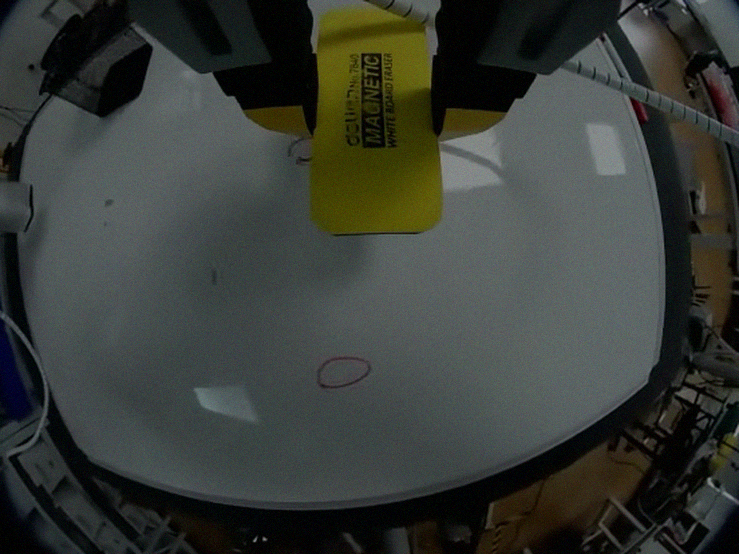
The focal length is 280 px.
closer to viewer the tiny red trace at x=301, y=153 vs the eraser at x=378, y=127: eraser
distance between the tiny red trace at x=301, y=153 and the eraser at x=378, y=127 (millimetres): 103
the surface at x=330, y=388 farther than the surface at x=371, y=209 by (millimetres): 100
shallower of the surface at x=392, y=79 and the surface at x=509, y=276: surface at x=392, y=79
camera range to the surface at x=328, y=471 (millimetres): 202
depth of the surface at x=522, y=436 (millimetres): 208
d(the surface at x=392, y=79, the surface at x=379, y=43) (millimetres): 19
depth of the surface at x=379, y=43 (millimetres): 81
